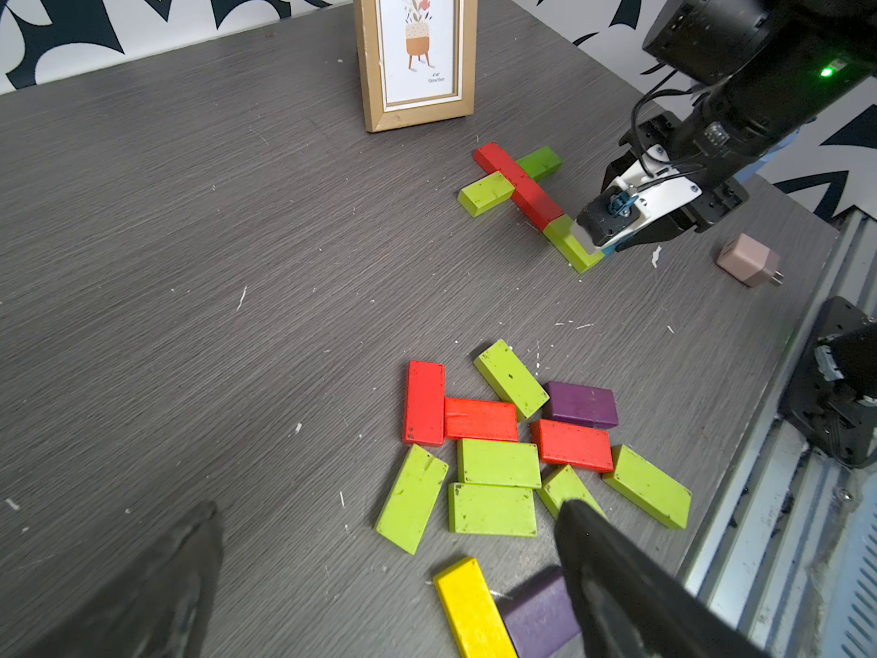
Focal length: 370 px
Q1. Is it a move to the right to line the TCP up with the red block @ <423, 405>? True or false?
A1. true

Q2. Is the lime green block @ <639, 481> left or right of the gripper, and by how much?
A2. 0.195 m right

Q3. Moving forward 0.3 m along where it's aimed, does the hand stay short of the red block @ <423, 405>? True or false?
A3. false

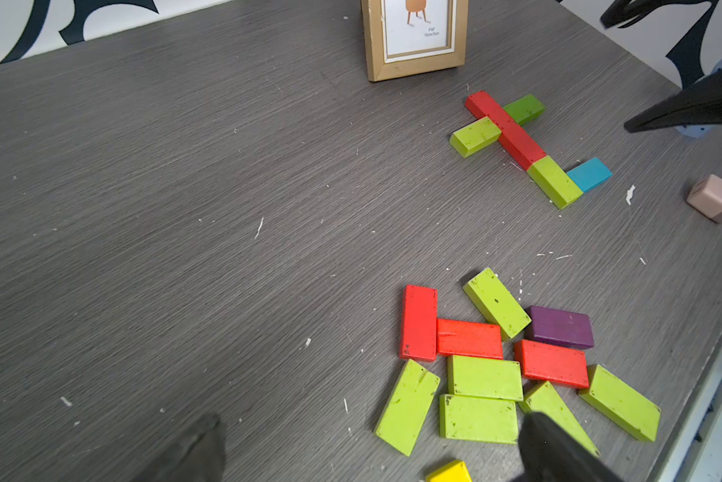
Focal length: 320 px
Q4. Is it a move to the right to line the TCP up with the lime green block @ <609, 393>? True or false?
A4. true

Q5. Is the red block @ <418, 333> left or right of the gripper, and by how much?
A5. 0.043 m right

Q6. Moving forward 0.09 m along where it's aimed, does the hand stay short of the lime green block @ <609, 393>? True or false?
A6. true

